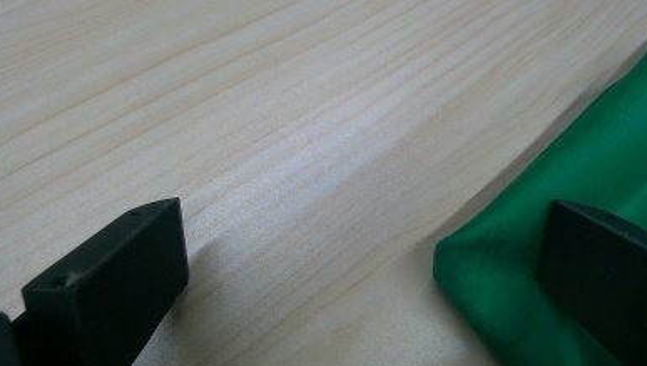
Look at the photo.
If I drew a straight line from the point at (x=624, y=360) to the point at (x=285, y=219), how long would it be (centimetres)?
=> about 8 cm
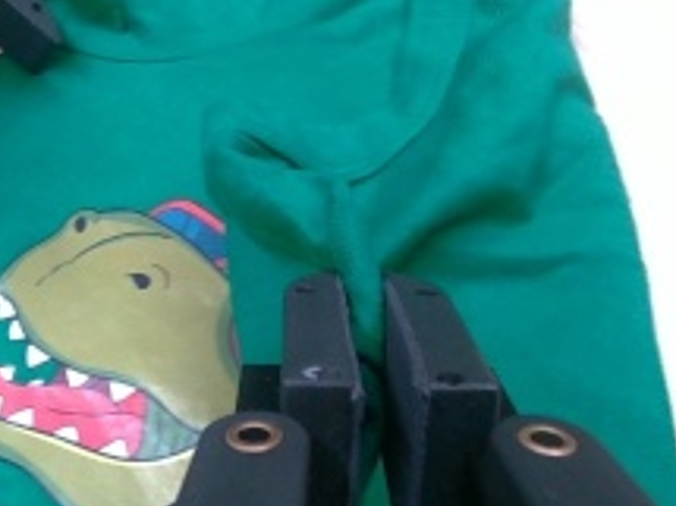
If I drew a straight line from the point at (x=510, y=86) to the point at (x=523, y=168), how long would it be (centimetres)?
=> about 3 cm
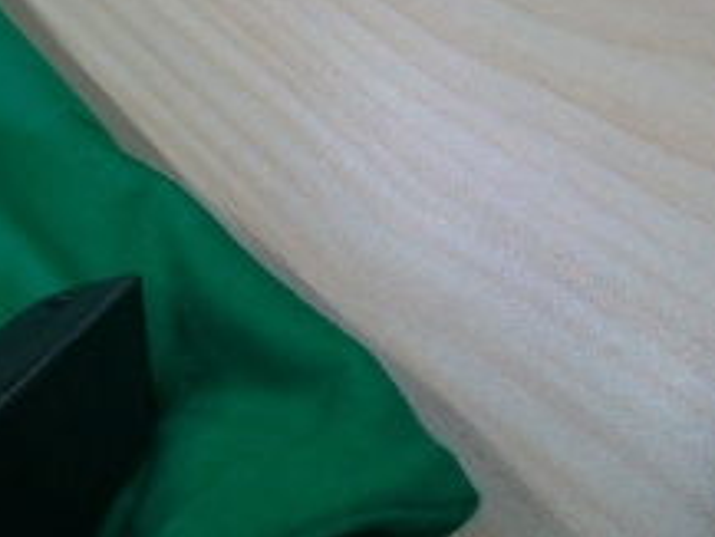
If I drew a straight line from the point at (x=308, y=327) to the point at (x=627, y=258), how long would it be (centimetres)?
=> about 5 cm
